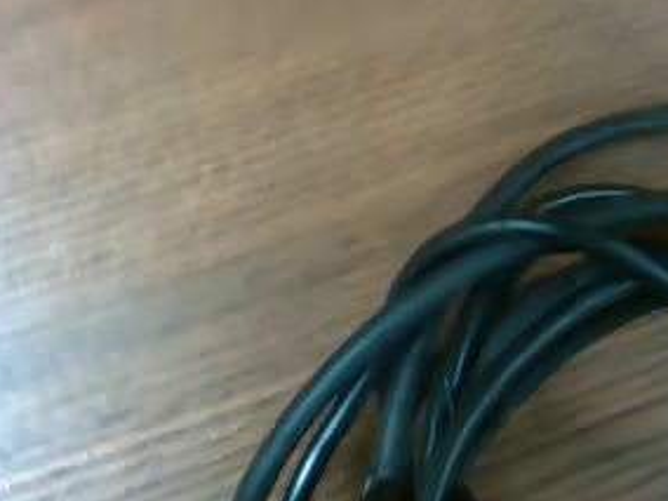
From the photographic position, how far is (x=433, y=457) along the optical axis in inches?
4.11

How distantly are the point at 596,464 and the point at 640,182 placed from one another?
0.05 m

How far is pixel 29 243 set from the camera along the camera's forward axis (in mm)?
124

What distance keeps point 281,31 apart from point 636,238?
0.07m

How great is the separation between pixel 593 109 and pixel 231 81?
6.1cm

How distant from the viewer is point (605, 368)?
0.12 m

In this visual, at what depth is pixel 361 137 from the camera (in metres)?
0.12

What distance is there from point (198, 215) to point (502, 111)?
53mm

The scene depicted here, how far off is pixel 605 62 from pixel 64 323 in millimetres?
98

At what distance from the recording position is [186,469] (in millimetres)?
123

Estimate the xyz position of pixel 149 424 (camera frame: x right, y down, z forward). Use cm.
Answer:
(-2.8, 2.7, 12.3)

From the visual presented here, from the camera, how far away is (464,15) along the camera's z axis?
127 mm

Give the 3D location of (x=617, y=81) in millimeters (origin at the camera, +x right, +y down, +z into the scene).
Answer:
(49, -29, 127)

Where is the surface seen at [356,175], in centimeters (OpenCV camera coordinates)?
(0.4, -1.2, 12.5)

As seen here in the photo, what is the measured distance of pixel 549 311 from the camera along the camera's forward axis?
0.370 ft

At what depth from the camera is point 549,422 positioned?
0.12 m

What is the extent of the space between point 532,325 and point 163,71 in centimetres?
7.0

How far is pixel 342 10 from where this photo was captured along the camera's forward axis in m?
0.13
